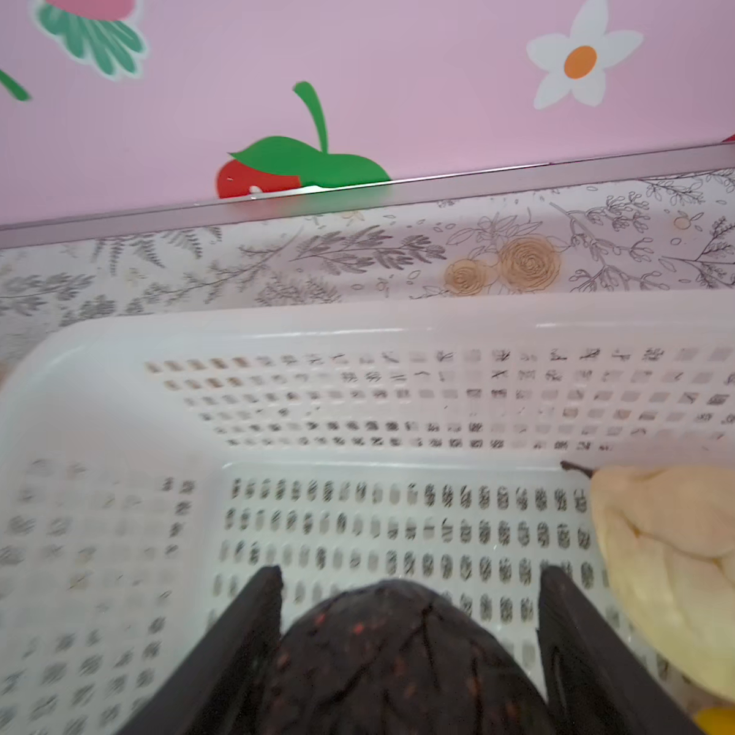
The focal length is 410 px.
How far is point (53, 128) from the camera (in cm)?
30.0
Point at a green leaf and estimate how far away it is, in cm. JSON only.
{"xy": [281, 157], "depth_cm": 31.8}
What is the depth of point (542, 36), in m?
0.239
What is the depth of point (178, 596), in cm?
22.4
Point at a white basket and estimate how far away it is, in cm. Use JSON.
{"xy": [346, 445], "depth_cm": 22.7}
